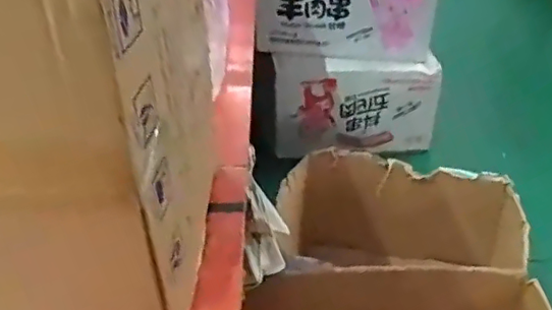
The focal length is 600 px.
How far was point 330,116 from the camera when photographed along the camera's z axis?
1.92m

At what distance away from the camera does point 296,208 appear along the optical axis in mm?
1465

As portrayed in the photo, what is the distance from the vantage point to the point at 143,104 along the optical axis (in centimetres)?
44.0

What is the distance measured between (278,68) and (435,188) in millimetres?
626

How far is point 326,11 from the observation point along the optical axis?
6.014ft

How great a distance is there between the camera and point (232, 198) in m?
0.75

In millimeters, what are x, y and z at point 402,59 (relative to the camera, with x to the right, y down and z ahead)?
(407, -300, 1919)

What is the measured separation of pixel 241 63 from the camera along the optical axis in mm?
1047

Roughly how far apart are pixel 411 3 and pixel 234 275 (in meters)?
1.39

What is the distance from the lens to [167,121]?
0.49 meters

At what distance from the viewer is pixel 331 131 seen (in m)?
1.93

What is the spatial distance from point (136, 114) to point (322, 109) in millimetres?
1496

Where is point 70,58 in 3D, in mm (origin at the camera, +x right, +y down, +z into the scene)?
(-111, -52, 375)

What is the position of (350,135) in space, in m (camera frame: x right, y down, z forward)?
(0.248, -0.060, 1.956)

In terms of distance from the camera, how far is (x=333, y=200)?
1.56 m

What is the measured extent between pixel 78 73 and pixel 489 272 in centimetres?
84.4
